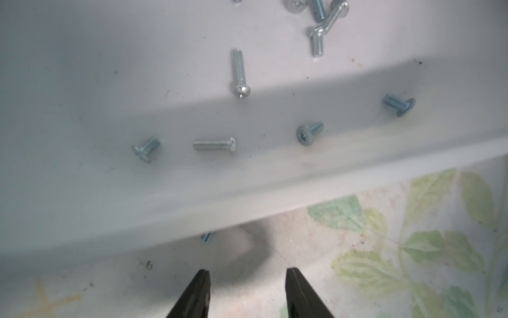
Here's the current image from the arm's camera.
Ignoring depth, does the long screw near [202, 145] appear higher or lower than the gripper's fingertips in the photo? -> higher
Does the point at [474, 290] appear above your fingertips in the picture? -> no
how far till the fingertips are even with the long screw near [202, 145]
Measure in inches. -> 1.3 in
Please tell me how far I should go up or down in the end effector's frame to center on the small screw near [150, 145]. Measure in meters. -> 0.055 m up
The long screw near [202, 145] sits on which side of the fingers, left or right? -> left
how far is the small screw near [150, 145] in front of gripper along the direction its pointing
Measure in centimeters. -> 2.9 cm
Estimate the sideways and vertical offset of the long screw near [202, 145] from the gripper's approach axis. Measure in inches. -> 1.0 in to the left and 2.1 in up
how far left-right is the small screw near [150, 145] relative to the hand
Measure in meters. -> 0.053 m to the left
